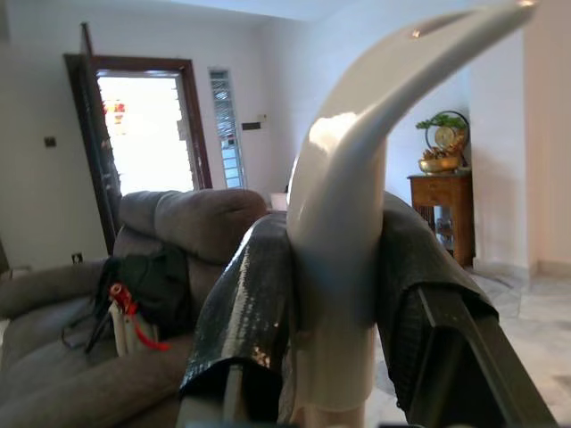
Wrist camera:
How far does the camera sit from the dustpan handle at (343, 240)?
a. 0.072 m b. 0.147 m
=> a. 0.072 m
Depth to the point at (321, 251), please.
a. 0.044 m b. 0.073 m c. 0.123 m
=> b. 0.073 m
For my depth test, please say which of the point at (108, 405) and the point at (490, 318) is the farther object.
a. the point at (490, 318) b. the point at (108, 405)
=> b. the point at (108, 405)
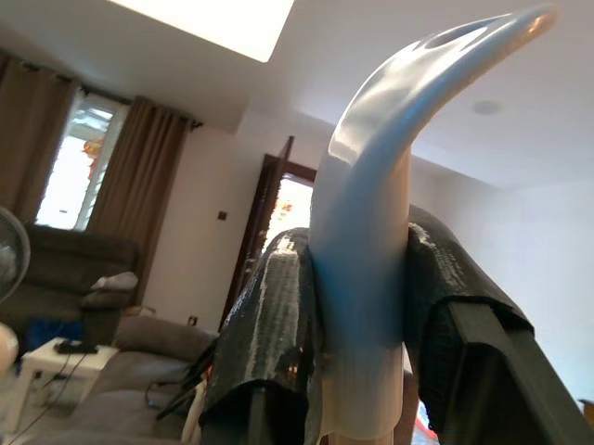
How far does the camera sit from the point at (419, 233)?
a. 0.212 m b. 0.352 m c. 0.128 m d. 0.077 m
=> d. 0.077 m
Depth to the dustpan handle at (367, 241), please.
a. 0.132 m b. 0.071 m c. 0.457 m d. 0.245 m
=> b. 0.071 m
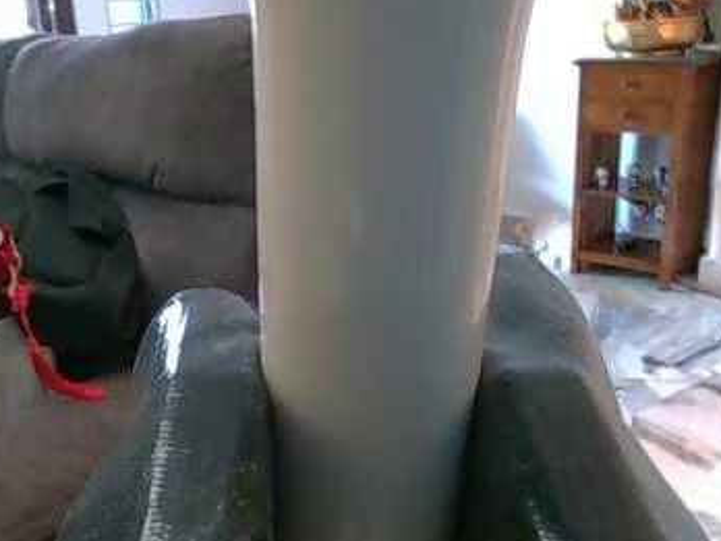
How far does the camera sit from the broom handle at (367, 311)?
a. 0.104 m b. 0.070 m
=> b. 0.070 m
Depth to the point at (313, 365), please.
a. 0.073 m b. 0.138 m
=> a. 0.073 m
